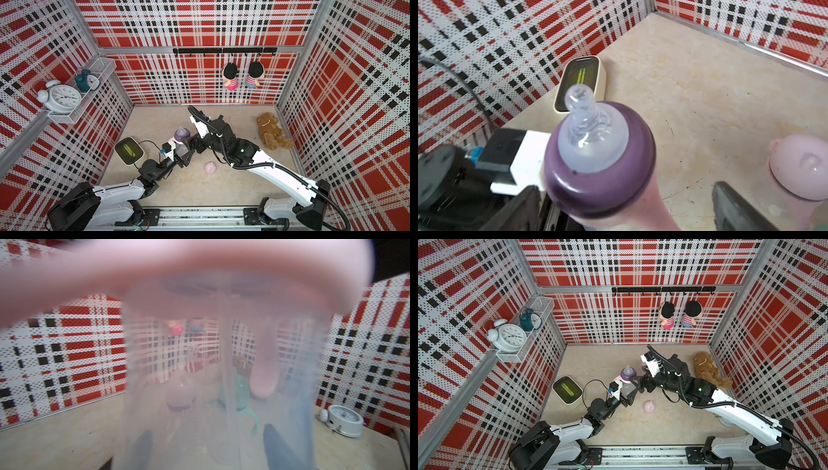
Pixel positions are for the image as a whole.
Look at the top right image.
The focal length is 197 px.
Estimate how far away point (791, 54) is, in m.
0.561
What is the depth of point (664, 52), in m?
0.654
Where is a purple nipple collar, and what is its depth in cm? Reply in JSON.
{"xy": [598, 159], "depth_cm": 9.3}
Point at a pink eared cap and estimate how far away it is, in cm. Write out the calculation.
Position in the image: (805, 169)
Opposite edges: (804, 200), (810, 136)
Apparent size = sqrt((810 - 804)^2 + (200 - 136)^2) = 64 px
Actual size ≈ 7.3 cm
Depth = focal length * actual size / apparent size = 197 * 7.3 / 64 = 22.5 cm
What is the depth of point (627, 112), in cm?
11.1
